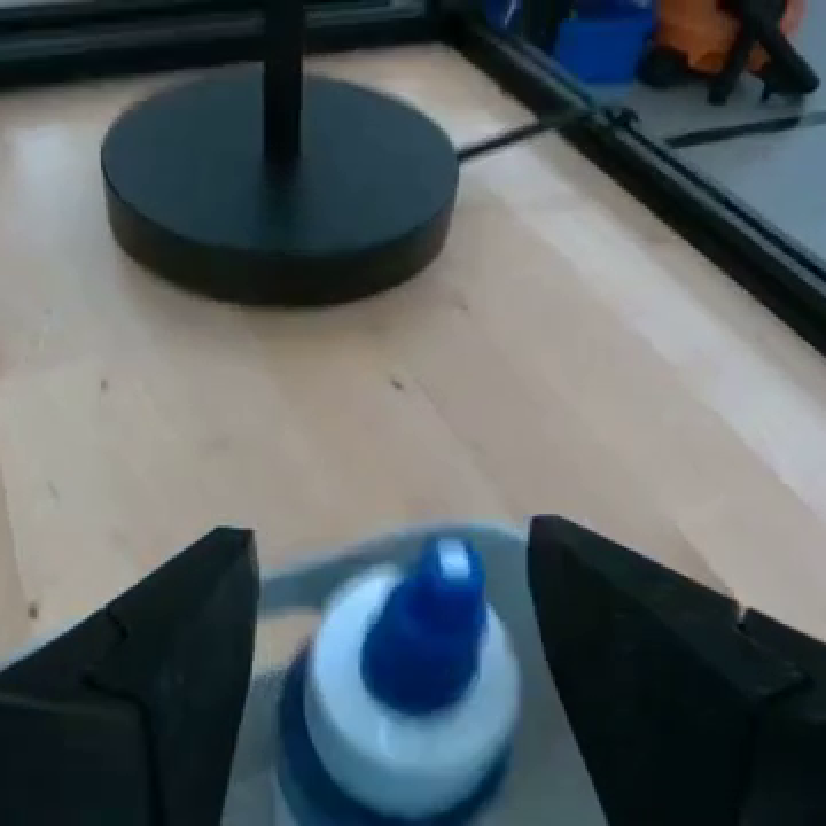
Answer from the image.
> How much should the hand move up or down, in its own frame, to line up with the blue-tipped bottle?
0.4 cm down
